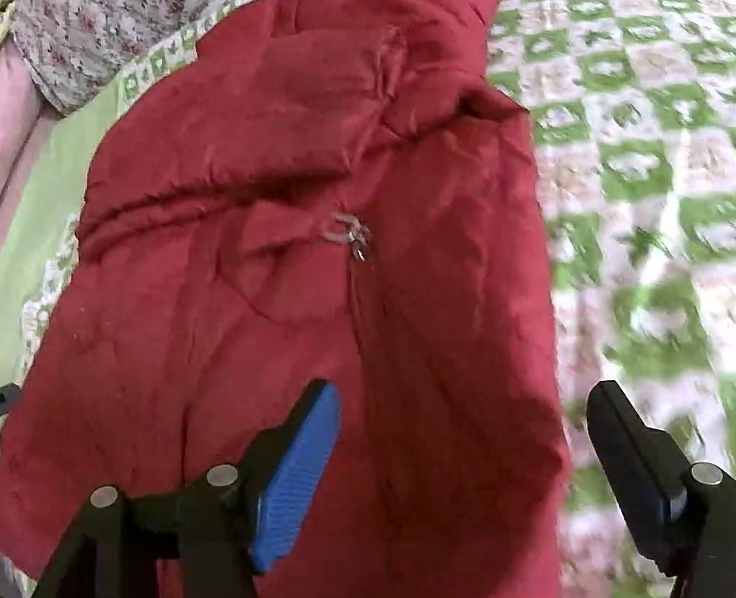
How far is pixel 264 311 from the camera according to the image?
237 mm

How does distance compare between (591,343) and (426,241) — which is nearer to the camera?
(591,343)

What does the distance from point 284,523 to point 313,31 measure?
0.320 meters

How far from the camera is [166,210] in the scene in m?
0.325

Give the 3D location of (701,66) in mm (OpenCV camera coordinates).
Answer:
(207, -150, 194)

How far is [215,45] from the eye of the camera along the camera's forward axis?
1.451ft

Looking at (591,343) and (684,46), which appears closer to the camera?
(591,343)

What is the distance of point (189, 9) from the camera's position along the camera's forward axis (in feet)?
1.712

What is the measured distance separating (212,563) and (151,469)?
0.771ft

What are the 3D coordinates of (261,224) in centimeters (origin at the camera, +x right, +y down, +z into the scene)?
(-6.4, -4.2, 25.4)

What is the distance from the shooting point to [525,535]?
0.099 metres

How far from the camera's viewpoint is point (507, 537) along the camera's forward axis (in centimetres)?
10.2

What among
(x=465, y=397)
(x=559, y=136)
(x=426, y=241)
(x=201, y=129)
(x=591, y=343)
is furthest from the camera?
(x=201, y=129)

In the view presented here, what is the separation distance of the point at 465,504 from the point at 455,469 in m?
0.012

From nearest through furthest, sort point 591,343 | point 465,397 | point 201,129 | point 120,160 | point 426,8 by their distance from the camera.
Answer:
point 465,397 → point 591,343 → point 426,8 → point 201,129 → point 120,160

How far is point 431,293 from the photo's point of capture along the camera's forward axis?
0.172 meters

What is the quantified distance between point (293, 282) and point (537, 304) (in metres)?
0.134

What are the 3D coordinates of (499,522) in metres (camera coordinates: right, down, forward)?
(0.033, 0.062, 0.107)

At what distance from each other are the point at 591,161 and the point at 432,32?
0.143m

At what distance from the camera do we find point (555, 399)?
12.0 centimetres

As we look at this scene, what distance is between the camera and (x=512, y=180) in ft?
0.601

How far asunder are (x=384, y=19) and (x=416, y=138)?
11.3 cm

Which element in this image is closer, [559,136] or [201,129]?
[559,136]
